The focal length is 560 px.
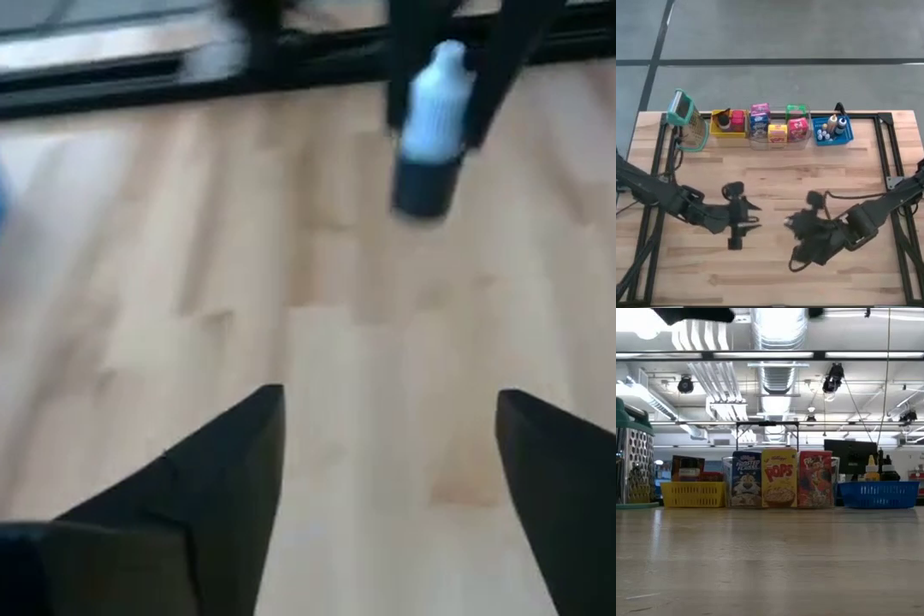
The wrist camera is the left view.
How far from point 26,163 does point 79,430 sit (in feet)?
1.08

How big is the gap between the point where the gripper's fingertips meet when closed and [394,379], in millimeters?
244

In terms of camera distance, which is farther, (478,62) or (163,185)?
(163,185)

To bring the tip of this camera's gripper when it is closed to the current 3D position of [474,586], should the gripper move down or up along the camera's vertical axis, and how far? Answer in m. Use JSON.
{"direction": "down", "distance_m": 0.119}

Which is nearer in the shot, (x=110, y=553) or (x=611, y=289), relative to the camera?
(x=110, y=553)

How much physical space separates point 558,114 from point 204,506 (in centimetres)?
51.9

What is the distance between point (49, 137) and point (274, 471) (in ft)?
1.96

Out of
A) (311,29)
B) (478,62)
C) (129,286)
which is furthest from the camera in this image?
(311,29)

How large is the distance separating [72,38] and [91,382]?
0.52m

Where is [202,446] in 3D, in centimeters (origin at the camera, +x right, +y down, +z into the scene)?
(-1.5, 2.0, 8.0)

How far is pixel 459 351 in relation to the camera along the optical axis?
0.35 meters

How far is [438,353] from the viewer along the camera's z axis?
0.35 meters

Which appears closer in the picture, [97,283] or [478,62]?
[478,62]

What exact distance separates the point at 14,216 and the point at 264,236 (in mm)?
244

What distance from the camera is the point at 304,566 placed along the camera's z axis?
290mm

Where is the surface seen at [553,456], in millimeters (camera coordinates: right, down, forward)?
(37, 22, 80)

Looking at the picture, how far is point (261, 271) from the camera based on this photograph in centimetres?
42.5

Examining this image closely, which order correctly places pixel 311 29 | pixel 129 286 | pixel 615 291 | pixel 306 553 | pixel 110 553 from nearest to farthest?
pixel 110 553, pixel 306 553, pixel 615 291, pixel 129 286, pixel 311 29

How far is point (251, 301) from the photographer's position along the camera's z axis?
1.339 feet

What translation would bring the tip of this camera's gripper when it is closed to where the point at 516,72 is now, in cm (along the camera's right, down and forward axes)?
(3.2, -7.5, 1.8)

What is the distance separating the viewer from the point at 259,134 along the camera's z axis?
0.53 m

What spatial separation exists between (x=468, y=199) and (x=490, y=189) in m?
0.02

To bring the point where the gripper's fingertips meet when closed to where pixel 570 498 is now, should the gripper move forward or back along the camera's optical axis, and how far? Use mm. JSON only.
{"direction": "back", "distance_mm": 32}

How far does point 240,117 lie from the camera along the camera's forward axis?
0.56 m

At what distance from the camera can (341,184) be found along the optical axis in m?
0.47

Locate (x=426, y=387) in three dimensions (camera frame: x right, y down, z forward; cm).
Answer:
(7.4, 4.9, 34.0)

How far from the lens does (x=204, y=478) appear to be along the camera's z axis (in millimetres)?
69
